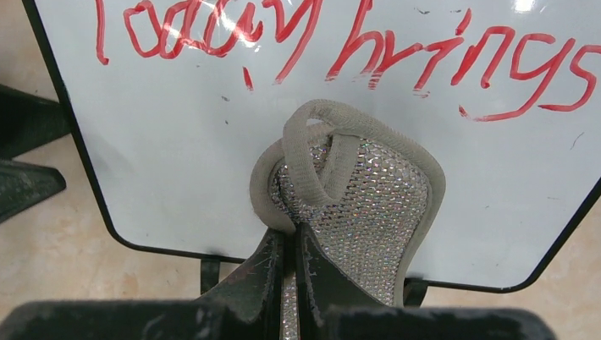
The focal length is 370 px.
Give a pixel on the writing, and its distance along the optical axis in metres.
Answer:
(249,79), 0.176 metres

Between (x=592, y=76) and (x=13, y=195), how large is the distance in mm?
276

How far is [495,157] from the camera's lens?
0.19 meters

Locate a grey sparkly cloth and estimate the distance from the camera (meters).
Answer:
[366, 203], 0.134 meters

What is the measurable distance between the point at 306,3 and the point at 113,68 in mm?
98

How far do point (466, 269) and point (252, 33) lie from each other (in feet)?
0.67

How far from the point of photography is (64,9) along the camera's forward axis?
0.16 m

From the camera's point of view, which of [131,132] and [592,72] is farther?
[131,132]

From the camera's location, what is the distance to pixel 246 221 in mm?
232

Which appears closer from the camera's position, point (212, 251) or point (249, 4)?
point (249, 4)

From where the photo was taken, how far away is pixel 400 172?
5.12 inches

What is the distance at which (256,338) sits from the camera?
43mm

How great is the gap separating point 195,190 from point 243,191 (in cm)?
2.8

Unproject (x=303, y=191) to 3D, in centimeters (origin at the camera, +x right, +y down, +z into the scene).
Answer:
(0.1, 0.8, 12.6)

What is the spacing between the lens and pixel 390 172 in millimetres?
130

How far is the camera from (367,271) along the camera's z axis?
0.15 m

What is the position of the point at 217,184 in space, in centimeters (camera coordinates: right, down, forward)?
(-4.9, 0.9, 21.4)

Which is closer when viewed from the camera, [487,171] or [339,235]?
[339,235]

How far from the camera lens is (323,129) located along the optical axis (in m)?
0.12
